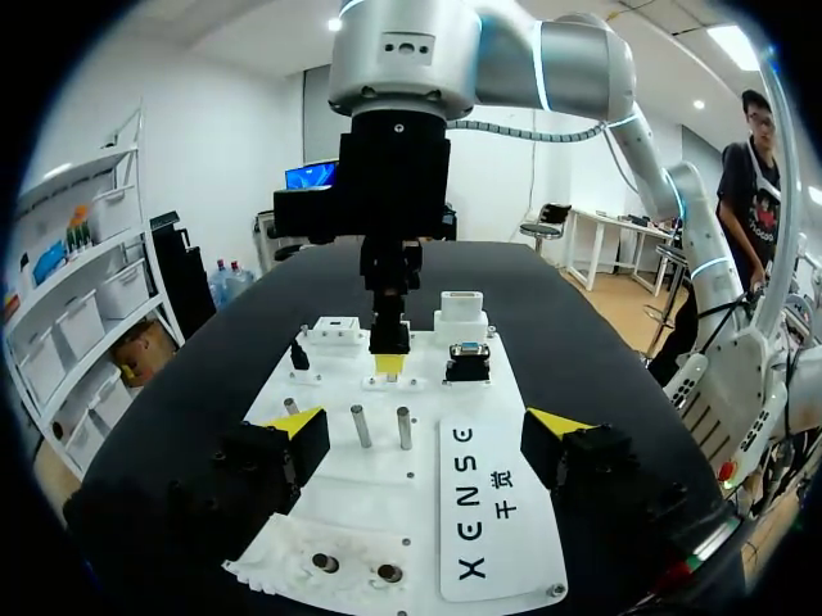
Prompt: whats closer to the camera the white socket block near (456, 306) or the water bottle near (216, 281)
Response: The white socket block

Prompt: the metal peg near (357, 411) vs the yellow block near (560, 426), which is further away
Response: The metal peg

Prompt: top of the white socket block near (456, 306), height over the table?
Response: 6 centimetres

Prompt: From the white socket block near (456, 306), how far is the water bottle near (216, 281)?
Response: 201 centimetres

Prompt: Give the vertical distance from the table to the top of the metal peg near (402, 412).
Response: 5 centimetres

